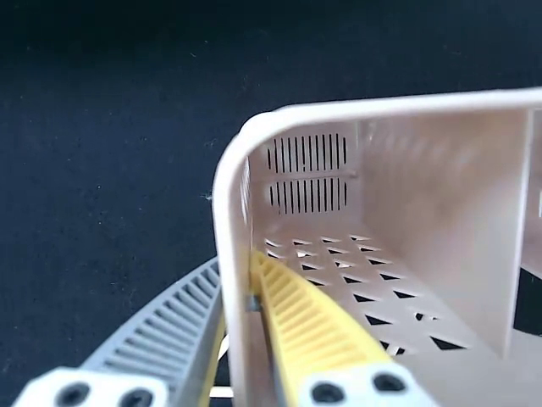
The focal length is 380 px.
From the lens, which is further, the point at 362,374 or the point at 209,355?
the point at 209,355

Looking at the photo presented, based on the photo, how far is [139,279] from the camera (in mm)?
298

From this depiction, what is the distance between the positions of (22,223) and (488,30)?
0.368 metres

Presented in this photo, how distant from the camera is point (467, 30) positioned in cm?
27.0

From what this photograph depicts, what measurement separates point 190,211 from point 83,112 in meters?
0.109

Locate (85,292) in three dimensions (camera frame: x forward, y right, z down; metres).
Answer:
(0.298, -0.136, 0.072)

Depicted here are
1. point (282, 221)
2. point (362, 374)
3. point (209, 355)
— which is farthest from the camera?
point (282, 221)

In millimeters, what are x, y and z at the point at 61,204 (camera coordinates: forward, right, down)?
(294, -153, 5)

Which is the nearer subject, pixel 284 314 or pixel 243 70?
pixel 284 314

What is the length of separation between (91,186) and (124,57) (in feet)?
0.328

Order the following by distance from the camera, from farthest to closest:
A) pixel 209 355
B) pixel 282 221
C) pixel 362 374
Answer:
pixel 282 221 → pixel 209 355 → pixel 362 374

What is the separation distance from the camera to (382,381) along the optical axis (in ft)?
0.248

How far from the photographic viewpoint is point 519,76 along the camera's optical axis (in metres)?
0.270

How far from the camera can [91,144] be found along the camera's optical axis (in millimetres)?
293

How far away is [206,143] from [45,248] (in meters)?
0.147

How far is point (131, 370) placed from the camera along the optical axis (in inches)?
3.17

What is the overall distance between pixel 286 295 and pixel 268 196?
6.41 inches

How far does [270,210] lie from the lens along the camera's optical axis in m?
0.267

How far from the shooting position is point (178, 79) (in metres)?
0.289

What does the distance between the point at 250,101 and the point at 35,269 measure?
0.686 feet

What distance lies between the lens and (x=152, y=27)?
0.282 metres

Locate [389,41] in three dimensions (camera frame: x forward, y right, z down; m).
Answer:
(0.274, 0.091, -0.112)
